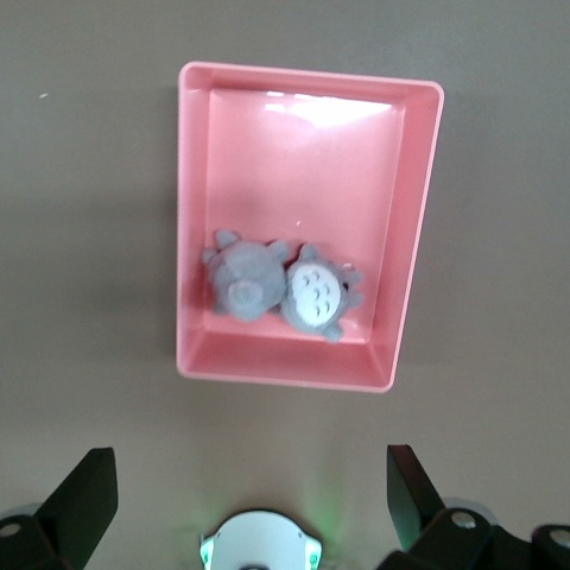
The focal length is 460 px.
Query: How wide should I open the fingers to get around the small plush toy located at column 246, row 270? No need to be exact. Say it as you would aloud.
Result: Four inches
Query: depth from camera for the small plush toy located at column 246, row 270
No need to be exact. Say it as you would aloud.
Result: Twenty inches
